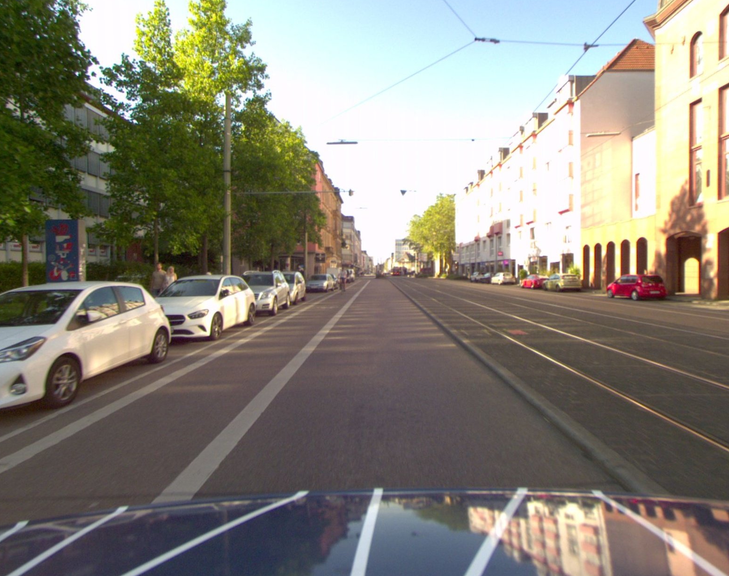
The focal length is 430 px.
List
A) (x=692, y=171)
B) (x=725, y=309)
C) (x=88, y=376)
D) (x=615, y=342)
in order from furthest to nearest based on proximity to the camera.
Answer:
(x=692, y=171) → (x=725, y=309) → (x=615, y=342) → (x=88, y=376)

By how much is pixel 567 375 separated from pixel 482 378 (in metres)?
1.67

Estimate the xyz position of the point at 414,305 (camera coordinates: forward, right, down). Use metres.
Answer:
(27.67, 3.31, 1.15)

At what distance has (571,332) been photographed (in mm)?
14281

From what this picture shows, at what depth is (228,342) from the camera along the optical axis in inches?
430

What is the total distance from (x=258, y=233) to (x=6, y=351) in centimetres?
2599

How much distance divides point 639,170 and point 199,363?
36.9 metres

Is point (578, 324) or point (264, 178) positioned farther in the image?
point (264, 178)

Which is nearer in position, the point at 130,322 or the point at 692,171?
the point at 130,322

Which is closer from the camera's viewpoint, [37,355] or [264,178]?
[37,355]

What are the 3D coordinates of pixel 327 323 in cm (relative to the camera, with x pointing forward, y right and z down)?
(1407, -117, 113)

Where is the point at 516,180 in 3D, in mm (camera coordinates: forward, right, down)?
(48769, 17886, -12544)

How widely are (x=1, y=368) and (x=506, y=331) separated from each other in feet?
44.3

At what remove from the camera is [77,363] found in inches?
222

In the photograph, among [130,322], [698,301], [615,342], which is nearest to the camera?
[130,322]

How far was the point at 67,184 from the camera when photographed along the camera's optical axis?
50.4 ft

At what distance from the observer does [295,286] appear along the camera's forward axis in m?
20.5

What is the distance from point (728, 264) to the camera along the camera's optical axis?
19932 millimetres

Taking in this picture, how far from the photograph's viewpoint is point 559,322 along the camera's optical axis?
17.3 metres

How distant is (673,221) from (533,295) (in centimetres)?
1584

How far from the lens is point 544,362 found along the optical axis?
30.9ft

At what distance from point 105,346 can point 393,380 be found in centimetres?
497

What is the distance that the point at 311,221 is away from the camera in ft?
146
